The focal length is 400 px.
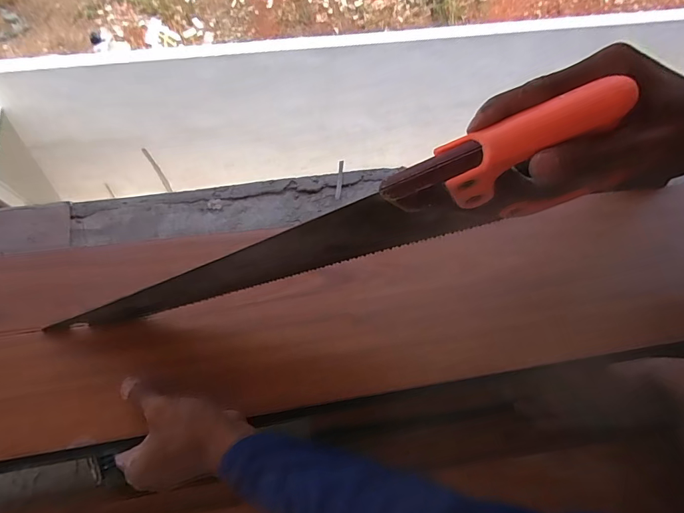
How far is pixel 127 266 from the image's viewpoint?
430 mm

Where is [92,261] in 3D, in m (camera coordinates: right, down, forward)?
(-0.264, 0.005, 0.426)

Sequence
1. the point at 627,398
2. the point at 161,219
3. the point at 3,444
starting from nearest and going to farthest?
the point at 3,444 → the point at 627,398 → the point at 161,219

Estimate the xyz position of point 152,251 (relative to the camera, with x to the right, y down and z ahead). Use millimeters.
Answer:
(-207, -5, 440)

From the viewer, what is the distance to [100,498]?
1.386 ft

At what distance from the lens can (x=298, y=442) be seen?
0.321 meters

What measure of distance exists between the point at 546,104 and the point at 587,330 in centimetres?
30.3

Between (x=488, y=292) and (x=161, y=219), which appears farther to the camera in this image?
(x=161, y=219)

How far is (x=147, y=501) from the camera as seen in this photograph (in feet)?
1.359

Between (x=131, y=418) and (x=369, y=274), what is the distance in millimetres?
267

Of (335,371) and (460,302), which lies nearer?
(335,371)

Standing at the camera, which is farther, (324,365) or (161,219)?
(161,219)

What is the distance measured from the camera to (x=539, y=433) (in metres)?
0.444

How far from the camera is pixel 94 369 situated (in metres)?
0.377

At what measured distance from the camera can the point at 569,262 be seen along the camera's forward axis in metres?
0.472

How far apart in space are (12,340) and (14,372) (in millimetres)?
31

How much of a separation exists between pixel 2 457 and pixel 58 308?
13.3 cm

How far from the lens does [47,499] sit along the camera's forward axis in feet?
1.424

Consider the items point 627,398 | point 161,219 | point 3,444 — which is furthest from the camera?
point 161,219

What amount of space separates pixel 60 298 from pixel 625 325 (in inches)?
23.35

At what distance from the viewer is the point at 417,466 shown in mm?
432

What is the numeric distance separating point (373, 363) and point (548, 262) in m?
0.240

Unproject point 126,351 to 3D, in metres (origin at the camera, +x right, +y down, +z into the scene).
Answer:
(-0.207, 0.091, 0.387)
